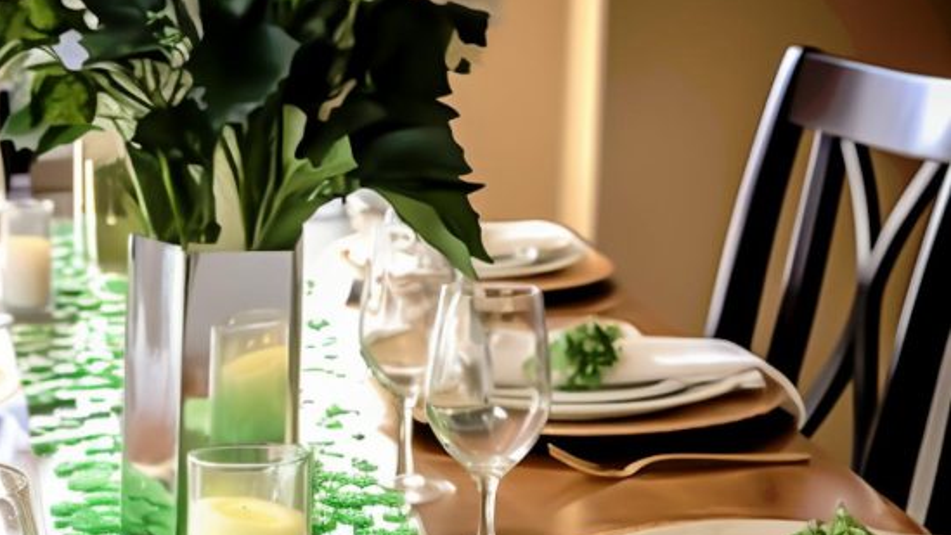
**What's the depth of the white dinner plate located at (650,400) in this frame? (in meters) Leave out the unit.**
3.33

**Estimate how far from the lens the gold charger plate located at (678,418) is. (in meters) Leave out the unit.**
3.32

**Identify whichever of the spot at pixel (948,116) and the spot at pixel (452,227) lies farther from the camera.**
spot at pixel (948,116)

**Which is at a greater distance from the camera, the spot at pixel (882,109) or the spot at pixel (359,127)?**
spot at pixel (882,109)

**What's the 3D distance the gold charger plate located at (678,418) to the white dinner plate located at (650,400)? (in meters) Leave out the unit.**
0.04

